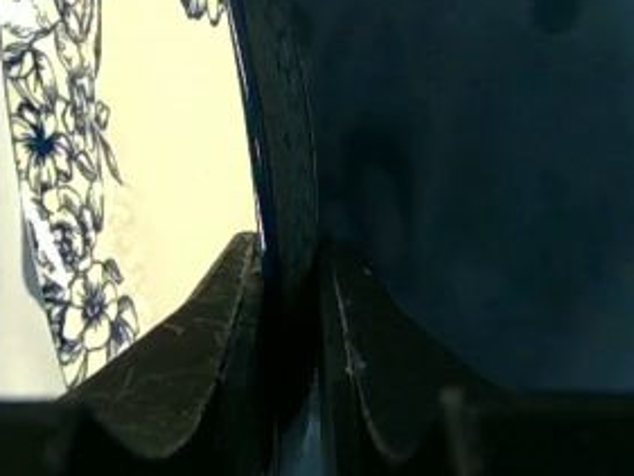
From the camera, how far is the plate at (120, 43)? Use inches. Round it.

It's roughly 9 in from the lens.

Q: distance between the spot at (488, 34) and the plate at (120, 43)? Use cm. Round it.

That's roughly 9 cm.

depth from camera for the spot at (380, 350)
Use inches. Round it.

Close to 4 in.

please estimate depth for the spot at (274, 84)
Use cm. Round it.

Estimated at 12 cm.

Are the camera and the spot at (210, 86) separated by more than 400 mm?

No.

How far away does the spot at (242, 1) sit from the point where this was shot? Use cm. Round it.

12 cm.

